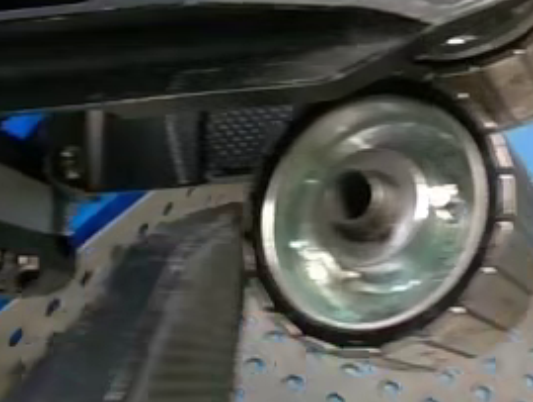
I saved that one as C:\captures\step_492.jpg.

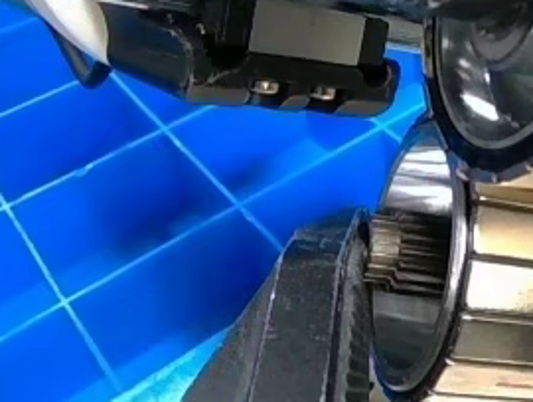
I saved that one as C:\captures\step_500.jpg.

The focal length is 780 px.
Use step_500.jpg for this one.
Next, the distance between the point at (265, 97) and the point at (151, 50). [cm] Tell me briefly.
I get 2 cm.
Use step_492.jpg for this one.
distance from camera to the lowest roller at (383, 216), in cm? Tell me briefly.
Somewhere near 10 cm.
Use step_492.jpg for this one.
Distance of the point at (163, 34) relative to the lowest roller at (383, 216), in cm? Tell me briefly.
About 4 cm.
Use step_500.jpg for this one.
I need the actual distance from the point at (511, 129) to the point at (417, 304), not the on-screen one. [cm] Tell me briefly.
Somewhere around 3 cm.
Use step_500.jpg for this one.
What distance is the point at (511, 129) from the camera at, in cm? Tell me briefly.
7 cm, roughly.
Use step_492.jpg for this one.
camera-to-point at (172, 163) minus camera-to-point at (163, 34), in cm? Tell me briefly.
I'd say 5 cm.
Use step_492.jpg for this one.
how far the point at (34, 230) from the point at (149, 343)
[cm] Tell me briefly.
Around 6 cm, point to point.
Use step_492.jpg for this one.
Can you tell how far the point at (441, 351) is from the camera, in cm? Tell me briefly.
I'd say 10 cm.
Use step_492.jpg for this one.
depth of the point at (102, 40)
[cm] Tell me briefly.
9 cm from the camera.
